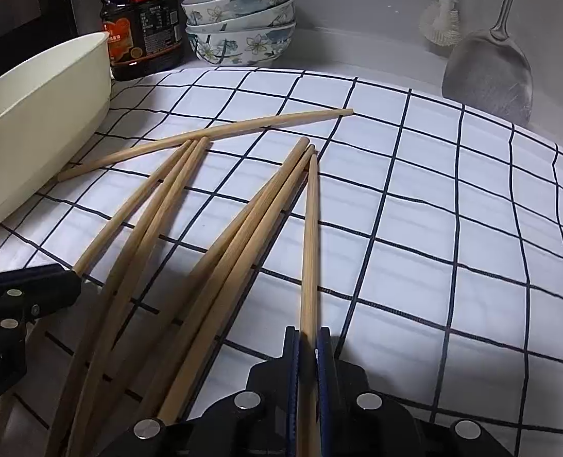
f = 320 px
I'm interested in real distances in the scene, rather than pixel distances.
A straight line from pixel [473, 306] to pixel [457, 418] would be 5.7 centimeters long.
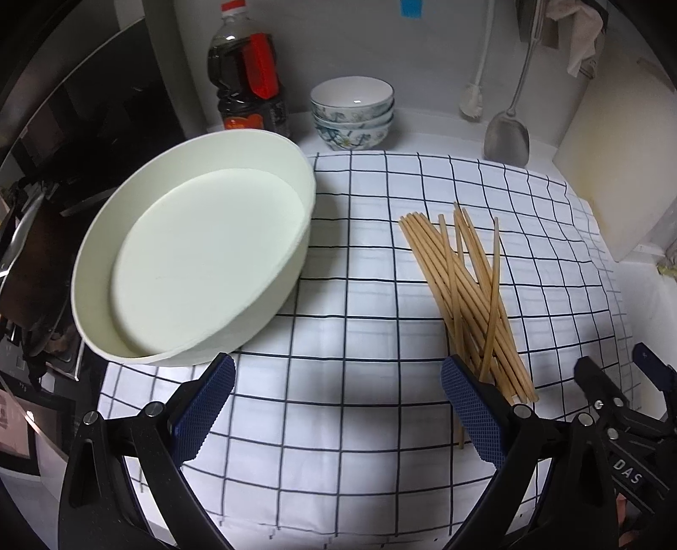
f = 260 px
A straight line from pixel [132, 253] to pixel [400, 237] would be 32.8 centimeters long.
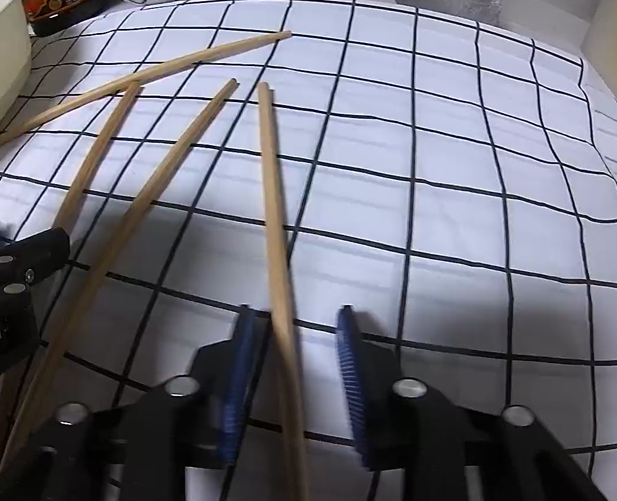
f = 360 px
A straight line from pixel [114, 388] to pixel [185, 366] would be 3.0 centimeters long.
